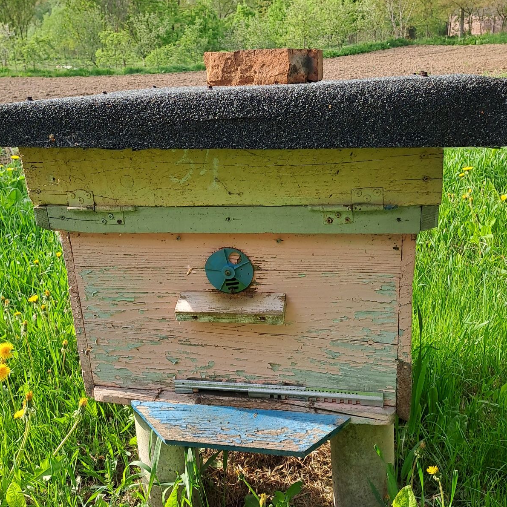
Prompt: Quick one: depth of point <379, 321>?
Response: Roughly 938mm.

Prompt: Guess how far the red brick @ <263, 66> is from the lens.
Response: The red brick @ <263, 66> sits about 963mm away.

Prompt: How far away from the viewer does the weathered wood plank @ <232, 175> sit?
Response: I'd say 887mm.

